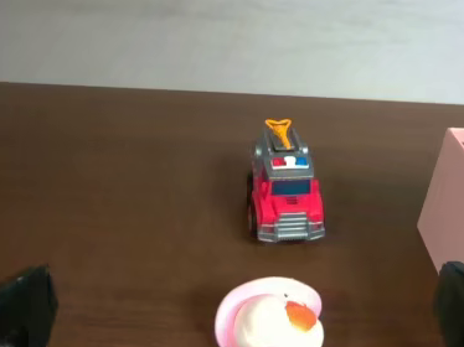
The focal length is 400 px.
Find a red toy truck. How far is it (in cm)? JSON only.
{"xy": [287, 210], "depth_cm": 33.4}
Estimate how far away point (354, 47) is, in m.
0.582
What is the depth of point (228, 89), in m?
0.630
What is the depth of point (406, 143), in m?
0.502
